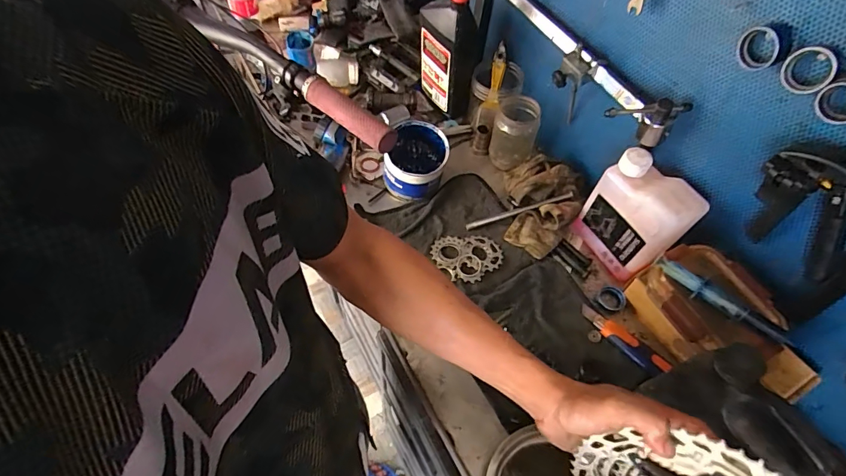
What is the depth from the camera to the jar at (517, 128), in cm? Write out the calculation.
Edge pixels: (524, 95), (504, 171)
Actual span across the line of sight ≈ 13.5 cm
Apparent span = sqrt((524 - 504)^2 + (171 - 95)^2) = 79 px
Focal length ≈ 430 px
Depth = focal length * actual span / apparent span = 430 * 13.5 / 79 = 73.5 cm
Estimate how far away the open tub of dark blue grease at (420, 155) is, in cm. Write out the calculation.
Edge pixels: (416, 120), (416, 200)
Actual span across the line of sight ≈ 13.4 cm
Apparent span = 200 - 120 = 80 px
Depth = focal length * actual span / apparent span = 430 * 13.4 / 80 = 72.0 cm
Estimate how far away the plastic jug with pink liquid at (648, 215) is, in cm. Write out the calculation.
Edge pixels: (602, 264), (686, 181)
Actual span across the line of sight ≈ 16.9 cm
Apparent span = sqrt((686 - 602)^2 + (264 - 181)^2) = 118 px
Depth = focal length * actual span / apparent span = 430 * 16.9 / 118 = 61.6 cm
